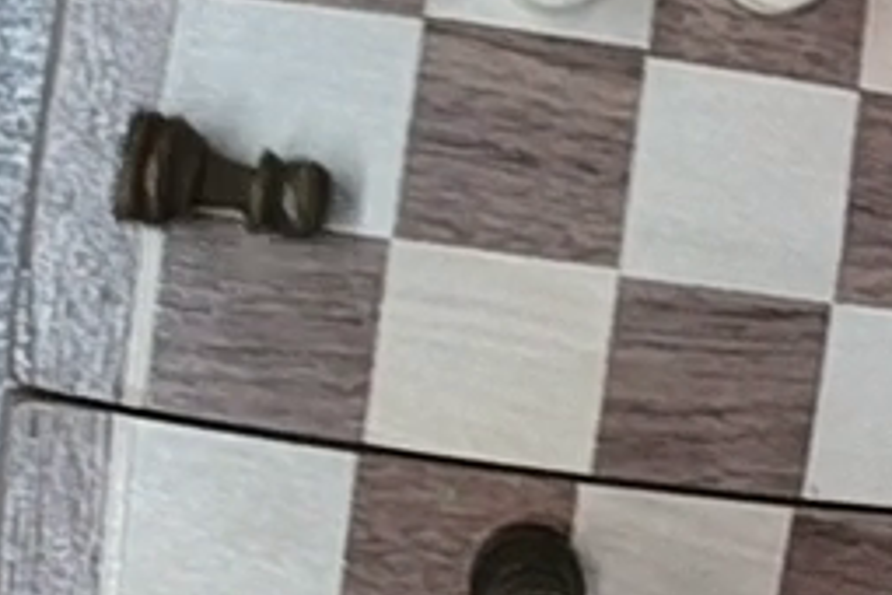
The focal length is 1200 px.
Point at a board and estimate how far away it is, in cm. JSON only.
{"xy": [827, 274], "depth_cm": 16.1}
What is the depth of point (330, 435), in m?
0.159
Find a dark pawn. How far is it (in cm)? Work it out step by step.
Position in the image: (176, 173)
Opposite edges: (124, 164), (331, 201)
Apparent size = √((331 − 124)² + (201 − 164)²) = 210 px
Physical size ≈ 2.8 cm
Distance from the camera = focal length × physical size ÷ apparent size = 1200 × 2.8 ÷ 210 = 16.0 cm
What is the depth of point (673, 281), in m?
0.161
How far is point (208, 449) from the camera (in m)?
0.159
